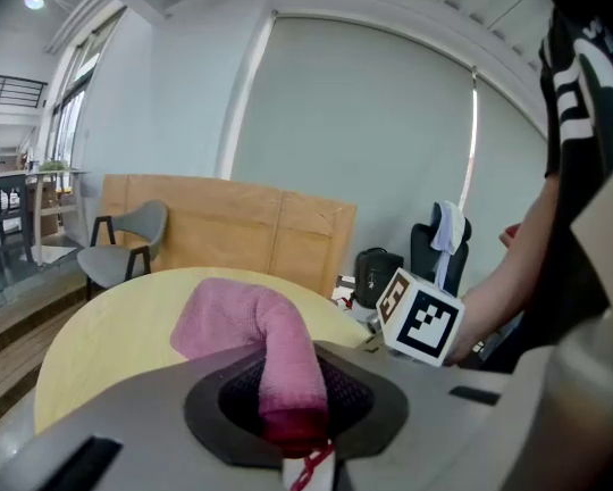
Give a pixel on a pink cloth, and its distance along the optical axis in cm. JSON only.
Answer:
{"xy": [253, 332], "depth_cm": 10.5}

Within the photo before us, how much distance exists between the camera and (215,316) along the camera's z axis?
0.375 feet

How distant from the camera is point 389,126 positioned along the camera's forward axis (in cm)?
101.8

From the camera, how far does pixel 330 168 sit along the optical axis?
108.5 cm

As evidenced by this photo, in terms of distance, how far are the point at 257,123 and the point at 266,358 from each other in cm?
133.1

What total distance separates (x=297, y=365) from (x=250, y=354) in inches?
1.08

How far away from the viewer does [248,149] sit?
104.3cm

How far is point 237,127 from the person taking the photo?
3.250 feet

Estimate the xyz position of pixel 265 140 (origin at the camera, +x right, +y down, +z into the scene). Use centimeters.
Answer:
(-26.6, -71.4, 103.4)

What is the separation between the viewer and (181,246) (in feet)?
3.190

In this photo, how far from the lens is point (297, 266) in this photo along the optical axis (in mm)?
993

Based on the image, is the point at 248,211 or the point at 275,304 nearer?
the point at 275,304

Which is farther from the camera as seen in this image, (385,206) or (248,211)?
(385,206)

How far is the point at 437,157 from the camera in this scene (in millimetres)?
1056

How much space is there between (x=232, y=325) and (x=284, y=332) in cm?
4.9

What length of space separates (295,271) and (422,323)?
2.908 ft

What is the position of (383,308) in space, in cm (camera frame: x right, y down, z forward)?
(9.3, 7.5, 19.1)

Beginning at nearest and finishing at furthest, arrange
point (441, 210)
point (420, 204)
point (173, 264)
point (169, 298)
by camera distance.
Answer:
point (169, 298) → point (441, 210) → point (173, 264) → point (420, 204)
